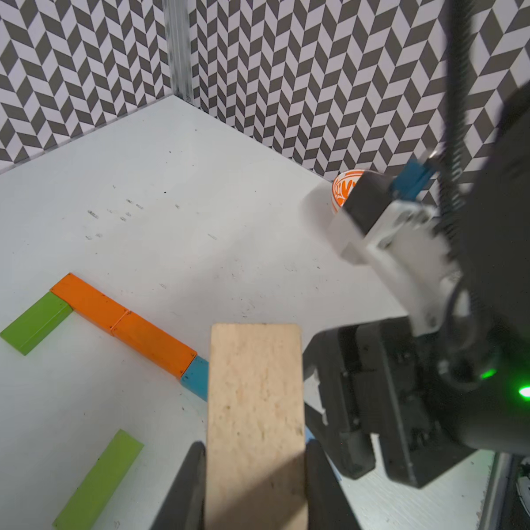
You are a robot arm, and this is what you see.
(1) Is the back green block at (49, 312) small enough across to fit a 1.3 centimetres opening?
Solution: no
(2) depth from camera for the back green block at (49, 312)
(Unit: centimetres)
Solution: around 31.2 centimetres
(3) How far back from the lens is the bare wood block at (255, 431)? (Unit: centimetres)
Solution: around 8.7 centimetres
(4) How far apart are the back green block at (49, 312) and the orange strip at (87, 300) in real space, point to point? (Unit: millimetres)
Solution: around 38 millimetres
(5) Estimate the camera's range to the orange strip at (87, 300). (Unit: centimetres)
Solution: around 32.2 centimetres
